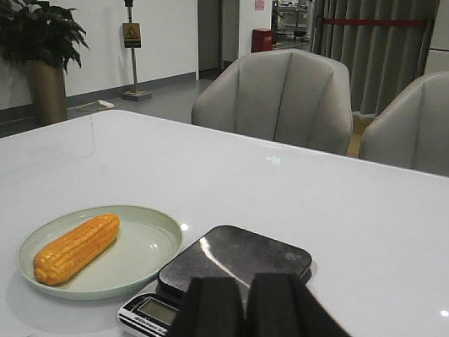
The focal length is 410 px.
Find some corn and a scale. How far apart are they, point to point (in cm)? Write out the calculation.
Corn: pixel (71, 252), depth ≈ 47.6 cm
Scale: pixel (230, 251), depth ≈ 48.9 cm
Difference in the image plane ≈ 18.2 cm
Depth difference = 48.9 - 47.6 = 1.3 cm
Straight-line distance = √(difference in the image plane² + depth difference²) = √(18.2² + 1.3²) = 18.2 cm
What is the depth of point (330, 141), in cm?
110.1
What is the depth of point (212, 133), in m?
1.016
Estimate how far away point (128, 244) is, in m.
0.551
